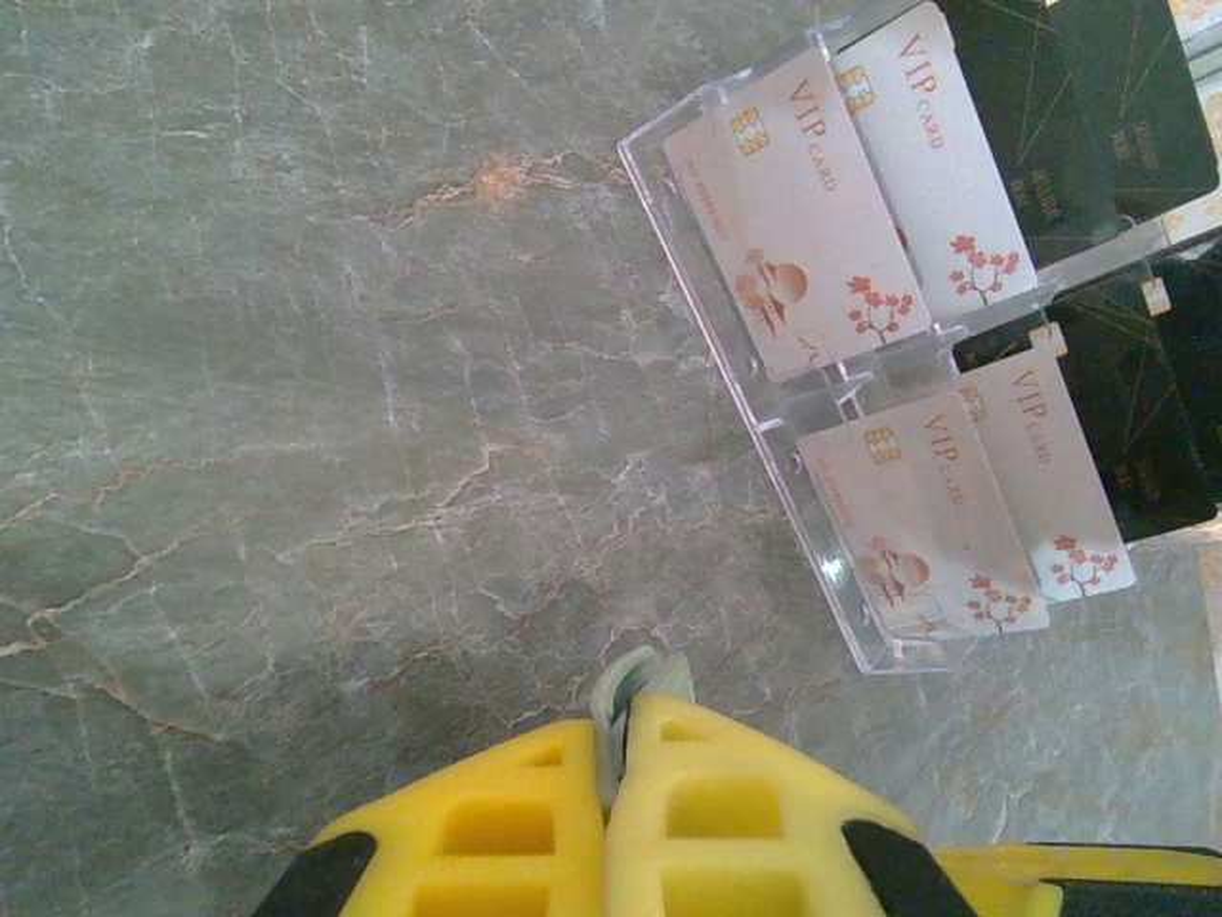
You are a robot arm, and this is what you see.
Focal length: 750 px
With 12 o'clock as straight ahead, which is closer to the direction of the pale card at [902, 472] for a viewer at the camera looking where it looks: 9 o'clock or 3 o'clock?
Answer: 3 o'clock
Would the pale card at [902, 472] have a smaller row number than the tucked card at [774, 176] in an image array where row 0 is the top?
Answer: no
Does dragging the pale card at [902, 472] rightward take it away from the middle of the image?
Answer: yes
